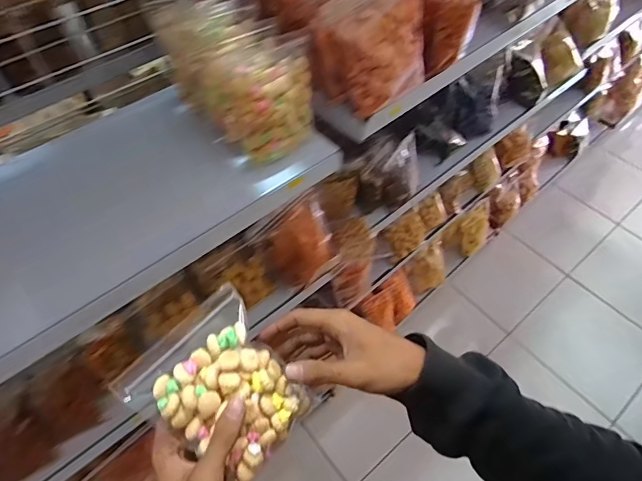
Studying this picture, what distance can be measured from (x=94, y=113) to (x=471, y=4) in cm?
63.9

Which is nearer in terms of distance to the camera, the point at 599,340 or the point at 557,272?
the point at 599,340

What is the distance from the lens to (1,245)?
0.538 m

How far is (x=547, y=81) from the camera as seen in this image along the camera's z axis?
107.9cm

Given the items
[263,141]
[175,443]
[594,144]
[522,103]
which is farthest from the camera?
[594,144]

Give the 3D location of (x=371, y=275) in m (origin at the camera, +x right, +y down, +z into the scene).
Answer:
(0.133, 0.093, 1.094)

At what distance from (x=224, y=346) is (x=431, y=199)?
0.971 meters

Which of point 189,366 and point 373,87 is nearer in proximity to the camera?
point 189,366

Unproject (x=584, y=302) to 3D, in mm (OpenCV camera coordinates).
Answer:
(1058, 251, 1715)

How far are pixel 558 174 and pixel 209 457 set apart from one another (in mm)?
2315

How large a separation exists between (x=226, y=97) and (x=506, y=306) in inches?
60.90

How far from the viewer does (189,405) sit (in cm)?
30.7

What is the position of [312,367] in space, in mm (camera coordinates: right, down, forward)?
(-8, 107, 344)

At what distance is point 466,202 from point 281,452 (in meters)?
1.027

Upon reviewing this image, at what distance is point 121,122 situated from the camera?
25.13 inches

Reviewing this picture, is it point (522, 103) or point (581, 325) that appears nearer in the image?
point (522, 103)

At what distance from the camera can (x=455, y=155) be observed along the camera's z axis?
0.982 metres

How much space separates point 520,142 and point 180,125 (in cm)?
114.1

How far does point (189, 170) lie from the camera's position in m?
0.688

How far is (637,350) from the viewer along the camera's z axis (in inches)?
64.52

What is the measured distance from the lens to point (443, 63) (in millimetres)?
597

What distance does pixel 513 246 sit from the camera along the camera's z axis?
1.812 metres

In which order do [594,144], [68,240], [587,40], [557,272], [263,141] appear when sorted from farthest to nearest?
1. [594,144]
2. [557,272]
3. [587,40]
4. [68,240]
5. [263,141]
